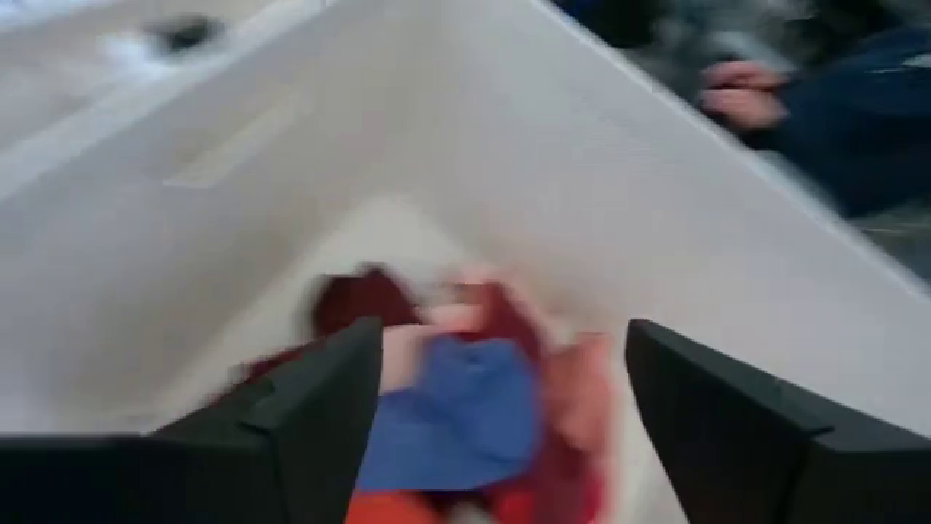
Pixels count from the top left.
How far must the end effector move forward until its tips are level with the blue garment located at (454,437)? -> 0.108m more.
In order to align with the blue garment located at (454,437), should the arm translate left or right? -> Going by the photo, left.
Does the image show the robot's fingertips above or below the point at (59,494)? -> The robot's fingertips appear above the point at (59,494) in the image.
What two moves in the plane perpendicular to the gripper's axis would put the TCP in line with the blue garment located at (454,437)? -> You'd move 0.016m to the left and 0.122m down.
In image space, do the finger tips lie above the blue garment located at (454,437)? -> Yes.
